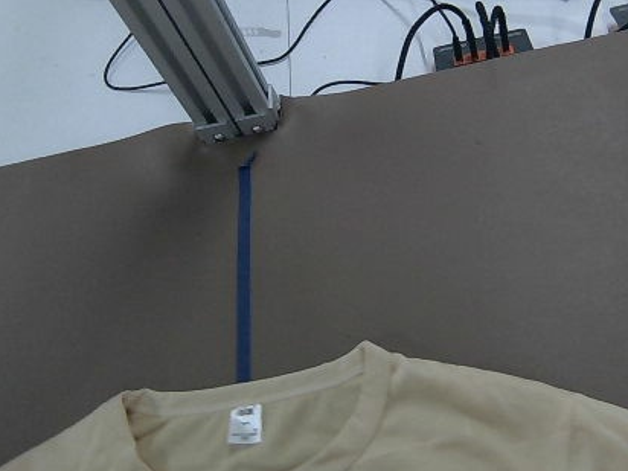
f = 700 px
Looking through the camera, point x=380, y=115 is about 55.8 cm away.
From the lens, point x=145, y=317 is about 52.9 cm away.
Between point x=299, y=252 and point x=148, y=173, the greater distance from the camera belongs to point x=148, y=173.
